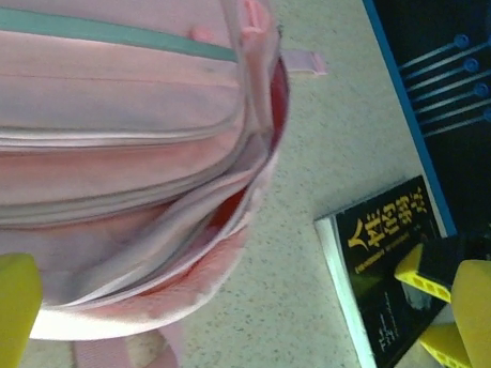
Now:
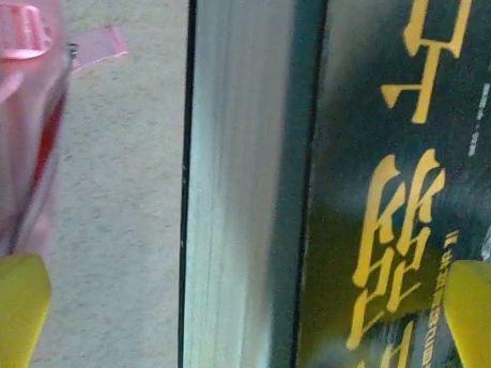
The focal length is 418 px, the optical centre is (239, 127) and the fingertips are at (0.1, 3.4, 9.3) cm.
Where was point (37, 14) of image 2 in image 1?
[258, 7]
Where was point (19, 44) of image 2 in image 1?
[251, 24]
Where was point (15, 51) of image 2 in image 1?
[247, 27]
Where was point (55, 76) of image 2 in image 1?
[272, 47]
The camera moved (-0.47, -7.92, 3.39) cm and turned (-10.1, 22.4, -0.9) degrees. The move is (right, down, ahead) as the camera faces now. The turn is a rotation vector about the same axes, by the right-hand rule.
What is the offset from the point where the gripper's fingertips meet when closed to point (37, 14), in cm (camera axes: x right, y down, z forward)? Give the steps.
Same point in image 1: (258, 7)
Lens distortion: small
Without the rotation = (258, 7) rotated by (10.1, -22.4, 0.9) degrees = (86, -91)
Parallax in y = -91 - 14 = -105 px
Pixels from centre = -91 - 127 = -218 px
Depth = (focal length * move down - pixels from centre * move ahead) / parallax = (418 * (-7.92) - (-218) * 3.39) / (-105) = (-3310.56 - (-739.02)) / (-105) = -2571.54 / (-105) = 24.5 cm
Right of the camera = (x - centre x) * depth / focal length = (37 - 239) * 24.5 / 418 = -11.8 cm
Down from the camera = (y - centre y) * depth / focal length = (14 - 127) * 24.5 / 418 = -6.6 cm
From the fingertips = (right, down, depth) - fingertips = (-11.8, -6.6, 24.5) - (0.1, 3.4, 9.3) = (-11.9, -10.0, 15.2) cm
If I closed now, would that point be between the fingertips? no
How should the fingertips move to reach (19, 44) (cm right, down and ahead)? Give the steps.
Same point in image 1: (251, 24)
Lens distortion: small
Without the rotation = (251, 24) rotated by (10.1, -22.4, 0.9) degrees = (78, -71)
Parallax in y = -71 - 44 = -115 px
Pixels from centre = -71 - 127 = -198 px
Depth = (focal length * move down - pixels from centre * move ahead) / parallax = (418 * (-7.92) - (-198) * 3.39) / (-115) = (-3310.56 - (-671.22)) / (-115) = -2639.34 / (-115) = 23.0 cm
Right of the camera = (x - centre x) * depth / focal length = (19 - 239) * 23.0 / 418 = -12.1 cm
Down from the camera = (y - centre y) * depth / focal length = (44 - 127) * 23.0 / 418 = -4.6 cm
From the fingertips = (right, down, depth) - fingertips = (-12.1, -4.6, 23.0) - (0.1, 3.4, 9.3) = (-12.2, -8.0, 13.7) cm
If I closed now, would that point be between the fingertips? no
